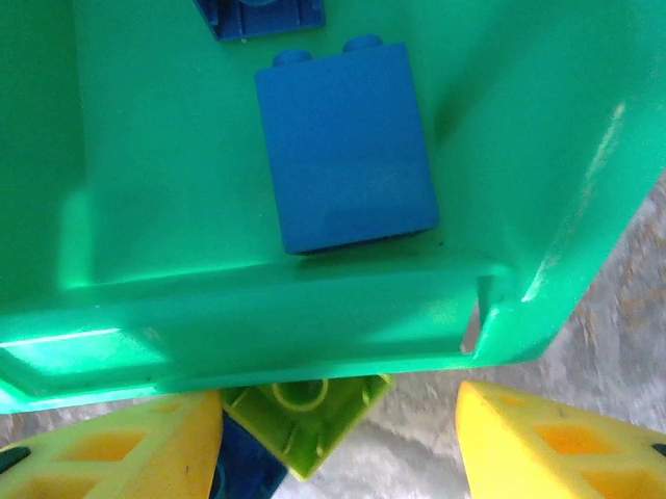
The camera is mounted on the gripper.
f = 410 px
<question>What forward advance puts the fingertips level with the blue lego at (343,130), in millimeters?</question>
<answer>15 mm</answer>
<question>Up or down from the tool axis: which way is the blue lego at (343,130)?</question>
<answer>up</answer>
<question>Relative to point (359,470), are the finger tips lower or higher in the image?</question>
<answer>higher</answer>
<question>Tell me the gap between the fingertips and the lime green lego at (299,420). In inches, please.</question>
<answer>0.5 in</answer>
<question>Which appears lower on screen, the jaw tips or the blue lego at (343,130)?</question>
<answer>the jaw tips</answer>
